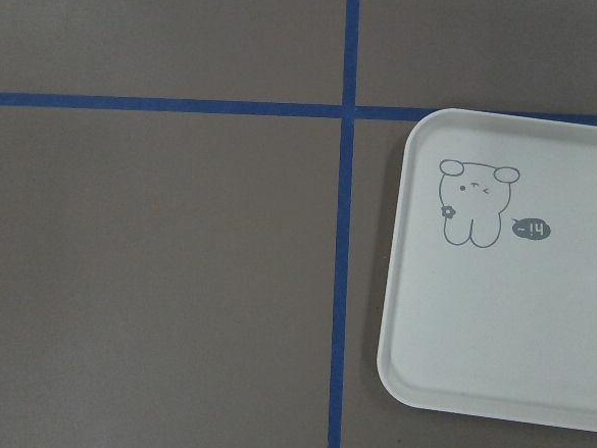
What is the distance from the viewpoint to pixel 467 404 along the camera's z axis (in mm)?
351

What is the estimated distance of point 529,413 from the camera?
0.350 meters

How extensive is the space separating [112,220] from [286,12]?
206 mm

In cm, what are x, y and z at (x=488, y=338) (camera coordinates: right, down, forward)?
(14.2, 8.5, 35.3)

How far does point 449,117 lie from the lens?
0.347 m

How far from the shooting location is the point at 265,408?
36.3cm

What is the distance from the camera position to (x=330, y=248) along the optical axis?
14.12 inches

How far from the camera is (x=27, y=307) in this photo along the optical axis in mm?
370

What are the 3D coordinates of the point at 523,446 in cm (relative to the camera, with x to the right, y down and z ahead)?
(17.0, 16.8, 35.6)

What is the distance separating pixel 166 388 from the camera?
0.366 meters

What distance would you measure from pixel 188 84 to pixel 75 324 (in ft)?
0.667

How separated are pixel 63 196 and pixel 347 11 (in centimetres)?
25.8

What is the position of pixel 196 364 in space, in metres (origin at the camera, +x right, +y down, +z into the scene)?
(-0.078, 0.108, 0.365)

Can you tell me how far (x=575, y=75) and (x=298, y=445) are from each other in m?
0.349

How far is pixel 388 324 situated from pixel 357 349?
0.102 feet

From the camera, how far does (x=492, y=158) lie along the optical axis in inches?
13.79

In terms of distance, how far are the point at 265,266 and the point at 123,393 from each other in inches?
5.77

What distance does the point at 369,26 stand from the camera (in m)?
0.355
